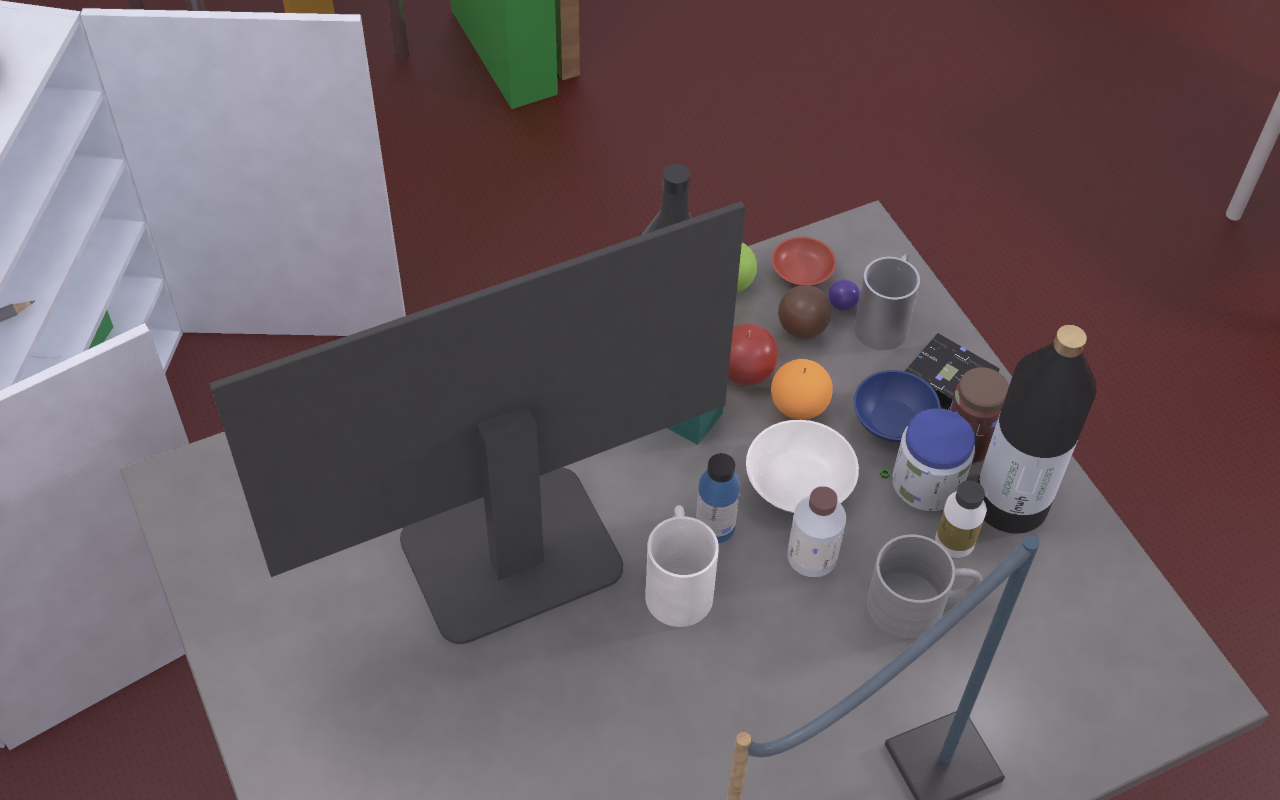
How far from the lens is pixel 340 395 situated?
5.017ft

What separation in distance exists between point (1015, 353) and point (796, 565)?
1130 mm

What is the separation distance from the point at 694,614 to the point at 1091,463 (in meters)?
1.146

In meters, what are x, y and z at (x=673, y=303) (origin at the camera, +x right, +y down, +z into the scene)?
(0.033, -0.096, 1.652)

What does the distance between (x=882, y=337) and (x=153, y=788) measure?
1.219 m

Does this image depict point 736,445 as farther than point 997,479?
Yes

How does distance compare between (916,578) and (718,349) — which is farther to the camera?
(916,578)

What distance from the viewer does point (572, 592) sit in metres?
1.853

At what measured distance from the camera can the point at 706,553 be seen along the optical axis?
1.828 metres

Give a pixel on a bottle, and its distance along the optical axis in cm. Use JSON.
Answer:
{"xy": [719, 496], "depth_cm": 183.1}

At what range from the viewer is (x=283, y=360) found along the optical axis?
146.4 cm

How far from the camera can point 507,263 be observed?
2969 millimetres

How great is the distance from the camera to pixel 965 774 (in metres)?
1.728

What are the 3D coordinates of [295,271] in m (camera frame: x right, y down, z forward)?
(-0.564, -0.211, 2.725)

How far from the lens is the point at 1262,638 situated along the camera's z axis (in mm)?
2550

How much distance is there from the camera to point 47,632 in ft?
7.412

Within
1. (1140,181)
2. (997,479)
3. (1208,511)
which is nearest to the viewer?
(997,479)

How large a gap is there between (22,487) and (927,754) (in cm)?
112.4
